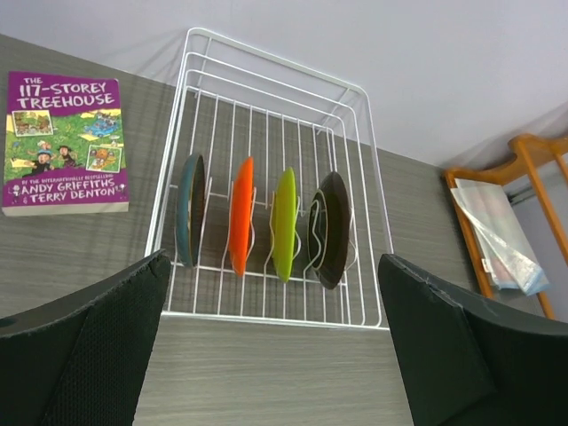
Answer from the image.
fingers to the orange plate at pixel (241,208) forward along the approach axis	15.8 centimetres
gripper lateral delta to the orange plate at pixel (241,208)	4.0 centimetres to the left
